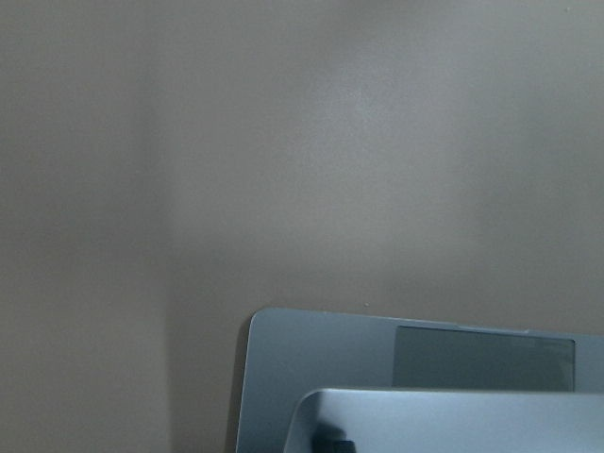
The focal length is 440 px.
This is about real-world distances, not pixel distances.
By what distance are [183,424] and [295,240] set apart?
0.364 feet

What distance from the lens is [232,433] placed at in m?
0.225

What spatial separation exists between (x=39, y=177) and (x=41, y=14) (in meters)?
0.083

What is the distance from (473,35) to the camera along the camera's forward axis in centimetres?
30.4

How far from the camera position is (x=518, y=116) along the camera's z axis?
12.17 inches

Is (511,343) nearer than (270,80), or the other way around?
(270,80)

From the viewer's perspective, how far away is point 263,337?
22.9cm

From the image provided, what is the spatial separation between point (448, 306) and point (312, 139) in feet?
0.439

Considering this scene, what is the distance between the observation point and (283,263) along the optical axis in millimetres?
244

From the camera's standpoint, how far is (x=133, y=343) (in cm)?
21.7

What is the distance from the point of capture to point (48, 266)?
0.208 m

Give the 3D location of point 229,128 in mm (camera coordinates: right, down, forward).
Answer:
(-40, -55, 242)

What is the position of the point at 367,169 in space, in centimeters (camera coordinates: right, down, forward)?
(4.0, -3.6, 26.7)

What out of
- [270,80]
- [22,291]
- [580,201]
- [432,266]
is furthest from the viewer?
[580,201]

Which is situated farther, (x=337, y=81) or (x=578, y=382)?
(x=578, y=382)

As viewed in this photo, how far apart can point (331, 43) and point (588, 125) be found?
0.211m

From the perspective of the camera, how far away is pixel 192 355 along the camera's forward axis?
225 mm

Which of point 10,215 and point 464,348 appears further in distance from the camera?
point 464,348

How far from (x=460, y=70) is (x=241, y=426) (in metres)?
0.260

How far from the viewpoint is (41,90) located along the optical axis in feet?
0.702

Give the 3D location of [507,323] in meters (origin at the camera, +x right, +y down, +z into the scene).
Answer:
(0.135, 0.062, 0.288)

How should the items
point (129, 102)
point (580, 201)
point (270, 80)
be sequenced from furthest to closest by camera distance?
point (580, 201), point (270, 80), point (129, 102)

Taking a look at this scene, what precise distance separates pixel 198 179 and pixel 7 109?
0.311 feet
